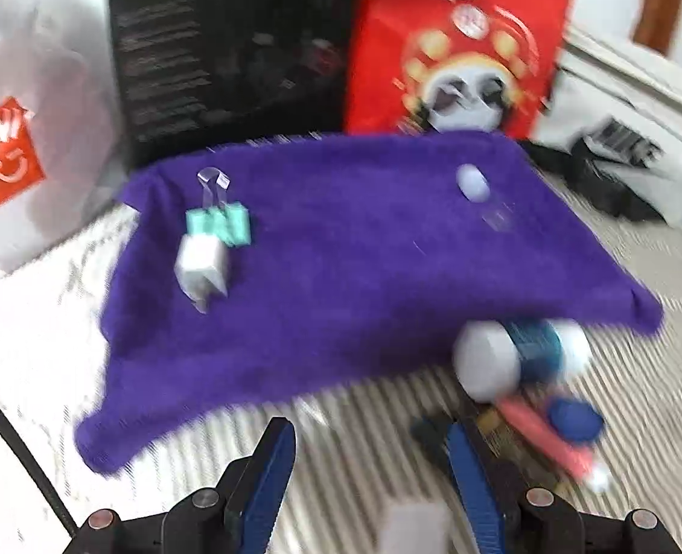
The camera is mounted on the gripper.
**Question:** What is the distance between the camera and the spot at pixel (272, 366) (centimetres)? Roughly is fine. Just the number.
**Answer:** 16

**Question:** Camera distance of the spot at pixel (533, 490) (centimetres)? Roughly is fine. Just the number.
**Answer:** 7

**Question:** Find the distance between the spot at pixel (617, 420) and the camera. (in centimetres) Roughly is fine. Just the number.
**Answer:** 17

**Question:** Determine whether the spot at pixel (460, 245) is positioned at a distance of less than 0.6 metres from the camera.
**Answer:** yes

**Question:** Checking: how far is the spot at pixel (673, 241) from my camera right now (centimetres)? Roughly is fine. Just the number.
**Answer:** 33

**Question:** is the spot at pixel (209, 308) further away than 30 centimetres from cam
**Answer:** no

